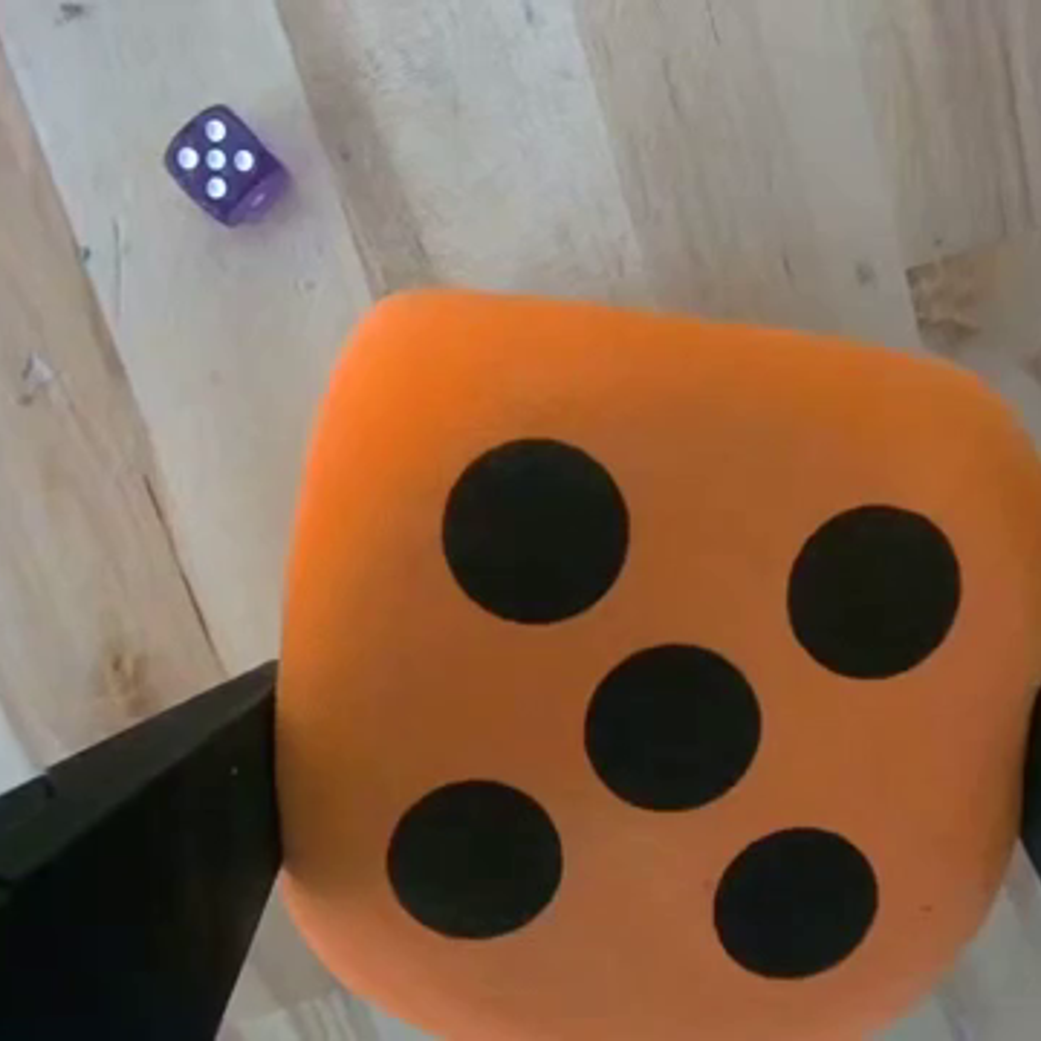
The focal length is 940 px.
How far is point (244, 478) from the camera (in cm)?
15.9
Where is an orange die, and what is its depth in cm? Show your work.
Pixel: (666, 735)
Endpoints: (283, 642), (1024, 734)
Size in the image = sqrt((1024 - 283)**2 + (734 - 642)**2) = 747 px
Real size ~ 7.5 cm
Depth = focal length * real size / size in the image = 940 * 7.5 / 747 = 9.4 cm
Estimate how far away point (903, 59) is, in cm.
15.2
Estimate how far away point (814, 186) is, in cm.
15.5
